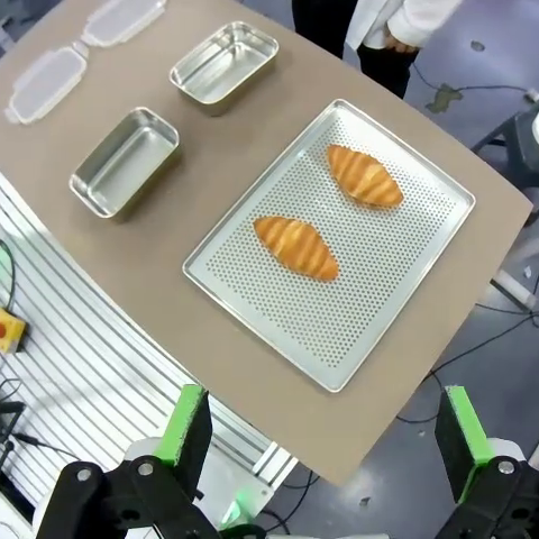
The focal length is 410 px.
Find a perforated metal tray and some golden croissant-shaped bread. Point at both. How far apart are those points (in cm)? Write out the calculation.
Perforated metal tray: pixel (326, 326), depth: about 61.4 cm
Golden croissant-shaped bread: pixel (293, 240), depth: about 58.7 cm
Offset in the image plane: about 13.5 cm
Depth offset = 61.4 - 58.7 = 2.7 cm
Total distance = sqrt(offset in the image plane^2 + depth offset^2) = sqrt(13.5^2 + 2.7^2) = 13.8 cm
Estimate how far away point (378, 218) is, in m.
0.655
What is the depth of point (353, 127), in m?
0.684
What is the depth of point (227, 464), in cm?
67.1
